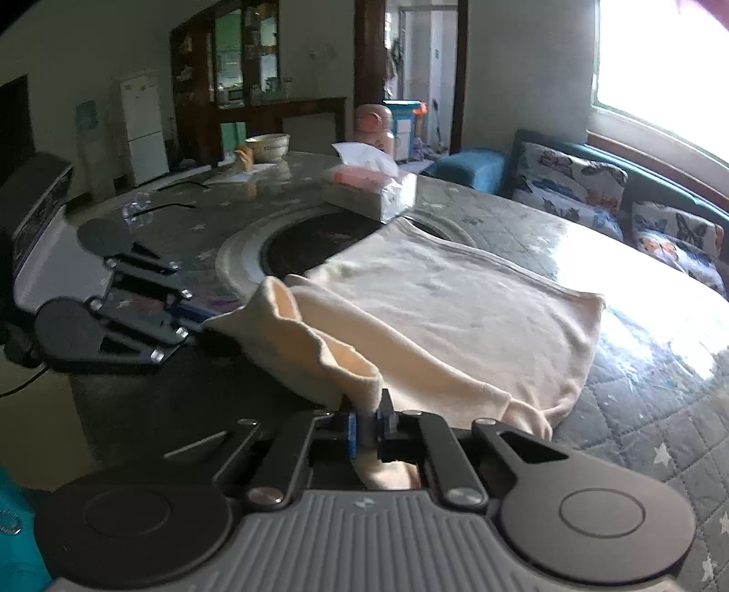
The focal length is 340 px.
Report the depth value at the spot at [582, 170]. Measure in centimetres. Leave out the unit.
133.8

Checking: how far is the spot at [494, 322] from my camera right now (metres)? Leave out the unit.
0.283

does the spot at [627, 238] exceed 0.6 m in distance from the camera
Yes.

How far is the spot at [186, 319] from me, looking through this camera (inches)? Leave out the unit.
8.5

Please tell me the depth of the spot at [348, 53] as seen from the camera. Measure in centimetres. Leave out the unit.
193.7

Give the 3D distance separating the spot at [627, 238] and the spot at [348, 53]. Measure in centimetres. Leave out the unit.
220.8

